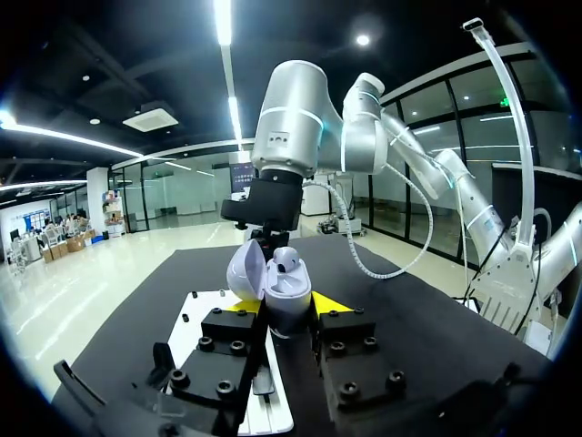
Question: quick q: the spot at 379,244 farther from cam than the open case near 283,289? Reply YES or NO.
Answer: YES

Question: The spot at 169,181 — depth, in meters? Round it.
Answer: approximately 4.36 m

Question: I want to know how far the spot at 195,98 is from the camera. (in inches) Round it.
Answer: approximately 93 in

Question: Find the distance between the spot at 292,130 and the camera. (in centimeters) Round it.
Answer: approximately 23 cm

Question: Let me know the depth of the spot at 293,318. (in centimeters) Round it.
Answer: approximately 10 cm

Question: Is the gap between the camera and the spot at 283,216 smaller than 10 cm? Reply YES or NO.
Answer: NO

